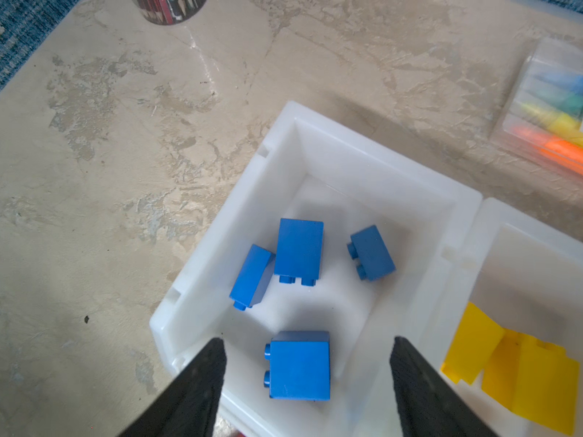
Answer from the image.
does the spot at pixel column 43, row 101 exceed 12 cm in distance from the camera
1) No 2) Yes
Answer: 2
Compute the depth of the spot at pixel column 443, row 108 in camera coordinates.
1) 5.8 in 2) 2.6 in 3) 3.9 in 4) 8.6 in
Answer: 4
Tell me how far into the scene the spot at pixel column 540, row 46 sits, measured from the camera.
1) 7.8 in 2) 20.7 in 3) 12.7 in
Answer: 1
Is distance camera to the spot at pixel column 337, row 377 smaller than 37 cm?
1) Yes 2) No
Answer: 1
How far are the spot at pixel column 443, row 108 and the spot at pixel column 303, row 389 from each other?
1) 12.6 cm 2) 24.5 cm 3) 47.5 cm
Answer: 2
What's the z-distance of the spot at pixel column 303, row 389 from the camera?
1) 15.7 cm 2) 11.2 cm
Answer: 1
